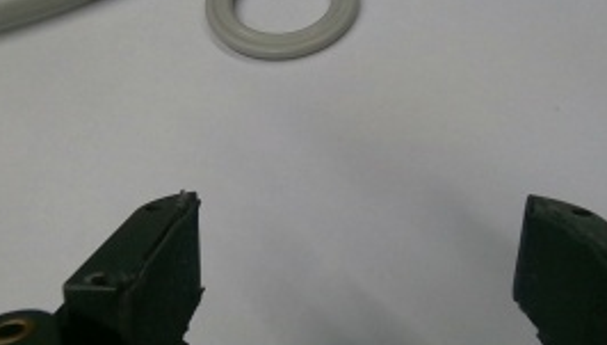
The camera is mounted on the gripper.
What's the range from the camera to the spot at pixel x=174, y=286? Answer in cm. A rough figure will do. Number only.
8
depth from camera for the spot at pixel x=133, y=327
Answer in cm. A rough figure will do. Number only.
7
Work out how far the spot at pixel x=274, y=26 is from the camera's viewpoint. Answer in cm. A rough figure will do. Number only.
21
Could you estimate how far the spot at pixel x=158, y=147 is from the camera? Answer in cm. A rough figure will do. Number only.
18
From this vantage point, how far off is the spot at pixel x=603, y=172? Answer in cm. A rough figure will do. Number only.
16
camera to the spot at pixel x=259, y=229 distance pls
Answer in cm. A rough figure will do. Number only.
16
